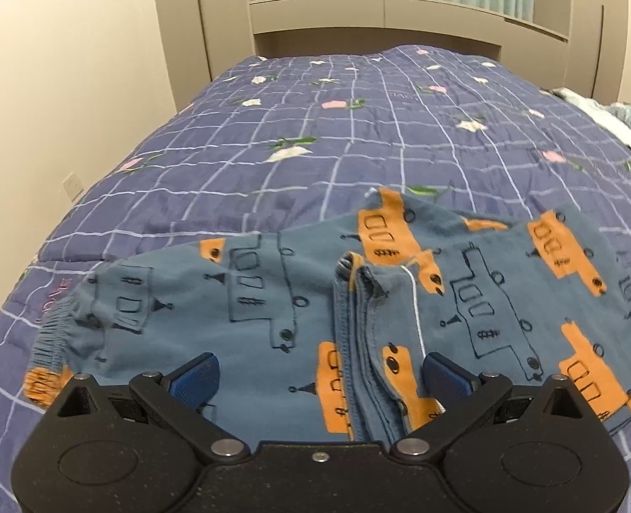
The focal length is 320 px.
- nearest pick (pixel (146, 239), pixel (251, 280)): Pixel (251, 280).
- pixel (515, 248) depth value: 0.201m.
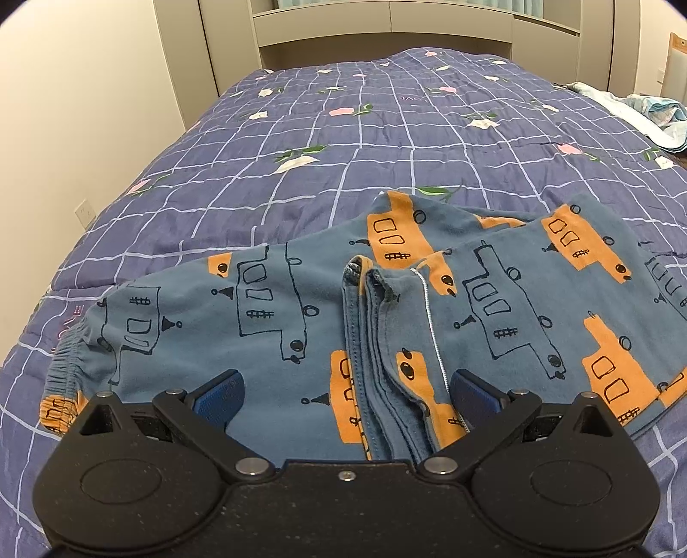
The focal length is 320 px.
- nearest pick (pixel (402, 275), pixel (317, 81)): Pixel (402, 275).
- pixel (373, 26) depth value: 1.191m.
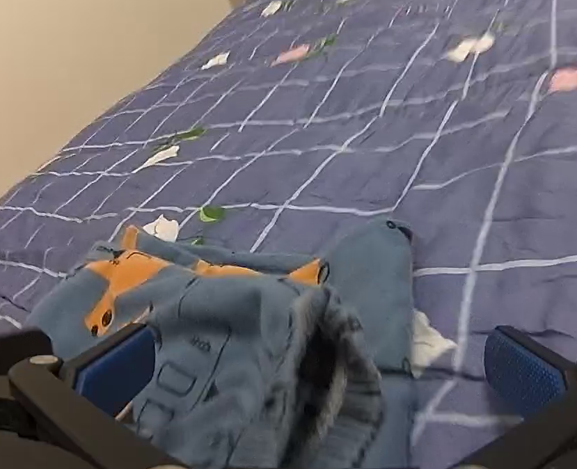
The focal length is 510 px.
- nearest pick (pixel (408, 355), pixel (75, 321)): Pixel (408, 355).
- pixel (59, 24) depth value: 1.370m.
